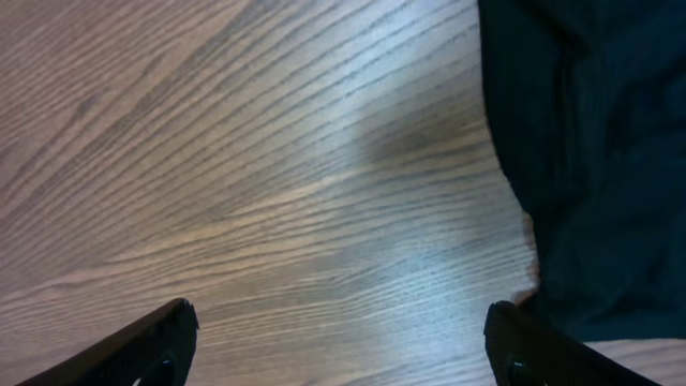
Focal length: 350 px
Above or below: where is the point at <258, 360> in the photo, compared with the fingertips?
The point at <258, 360> appears below the fingertips in the photo.
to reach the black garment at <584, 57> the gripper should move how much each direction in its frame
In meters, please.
Head 0.109 m to the right, 0.062 m up and 0.094 m forward.
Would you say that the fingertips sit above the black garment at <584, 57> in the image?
No.
